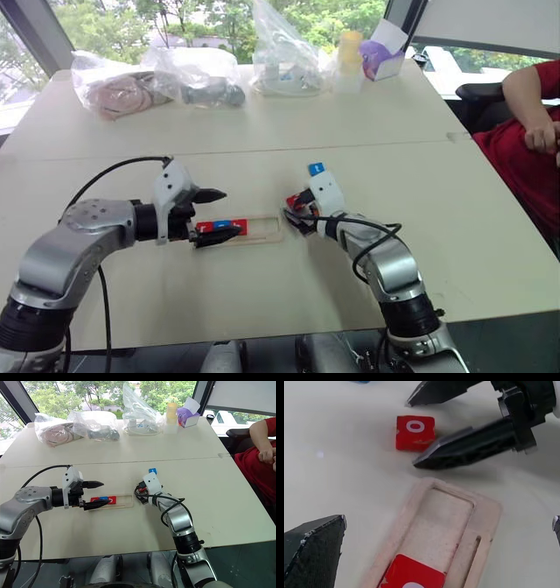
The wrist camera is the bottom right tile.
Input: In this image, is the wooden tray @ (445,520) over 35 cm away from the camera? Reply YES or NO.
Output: NO
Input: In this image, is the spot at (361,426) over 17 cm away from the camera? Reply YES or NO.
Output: YES
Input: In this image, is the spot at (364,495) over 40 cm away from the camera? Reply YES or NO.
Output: NO
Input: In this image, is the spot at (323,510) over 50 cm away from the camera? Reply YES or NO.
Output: NO
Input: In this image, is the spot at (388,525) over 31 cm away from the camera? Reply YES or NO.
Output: NO
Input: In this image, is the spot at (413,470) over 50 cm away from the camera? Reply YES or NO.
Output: NO
